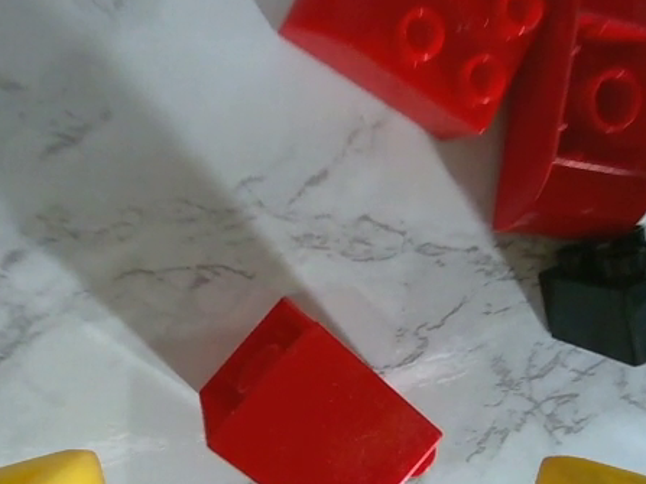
Query: After swapping the red oblong lego near (599, 80) with the red square plastic brick near (301, 415), is the red oblong lego near (599, 80) on the right or left side of the red square plastic brick near (301, 415), as seen by the camera?
Result: Left
Query: Scanning upward from the bottom edge of the image, which of the red oblong lego near (599, 80) or the red square plastic brick near (301, 415) do you hit first?
Result: The red square plastic brick
Query: Drawing a vertical line through the red square plastic brick near (301, 415), how many of the red oblong lego near (599, 80) and the red square plastic brick near (301, 415) lie strictly to its left in the picture: one or none?
Result: None
